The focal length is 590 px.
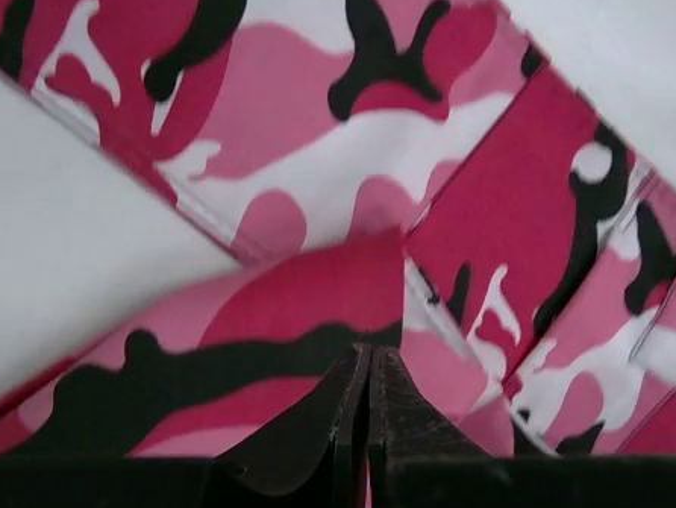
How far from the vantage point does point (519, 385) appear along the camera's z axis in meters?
0.319

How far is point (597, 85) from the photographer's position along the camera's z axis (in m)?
0.351

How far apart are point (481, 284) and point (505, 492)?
295mm

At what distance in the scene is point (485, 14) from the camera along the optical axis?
32.8 cm

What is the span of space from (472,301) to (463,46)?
0.452 feet

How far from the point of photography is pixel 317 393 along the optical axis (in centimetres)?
10.7

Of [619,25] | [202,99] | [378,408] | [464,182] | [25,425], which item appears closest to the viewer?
[378,408]

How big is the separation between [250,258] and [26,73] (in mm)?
118

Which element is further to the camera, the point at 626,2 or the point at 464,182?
the point at 626,2

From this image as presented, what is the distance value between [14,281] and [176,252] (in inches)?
2.55

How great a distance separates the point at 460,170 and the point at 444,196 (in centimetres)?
1.7

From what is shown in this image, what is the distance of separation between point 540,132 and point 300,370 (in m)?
0.193

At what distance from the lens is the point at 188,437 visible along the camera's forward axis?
252mm

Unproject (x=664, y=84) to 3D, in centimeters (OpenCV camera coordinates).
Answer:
(20.9, -10.9, 36.8)

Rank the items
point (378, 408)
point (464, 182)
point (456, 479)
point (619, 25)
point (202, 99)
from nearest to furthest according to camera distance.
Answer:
point (456, 479) → point (378, 408) → point (202, 99) → point (464, 182) → point (619, 25)

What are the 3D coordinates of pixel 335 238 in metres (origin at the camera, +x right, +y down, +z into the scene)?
(-0.001, -0.007, 0.296)

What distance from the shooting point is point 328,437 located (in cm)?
8.6

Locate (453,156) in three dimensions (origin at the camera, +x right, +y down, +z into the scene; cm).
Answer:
(6.2, -5.2, 31.8)

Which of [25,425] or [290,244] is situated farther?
[290,244]

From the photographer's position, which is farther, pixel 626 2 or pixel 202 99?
pixel 626 2

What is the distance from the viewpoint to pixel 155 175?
0.897 ft

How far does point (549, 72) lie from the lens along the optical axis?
0.339m

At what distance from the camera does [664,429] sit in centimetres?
33.6
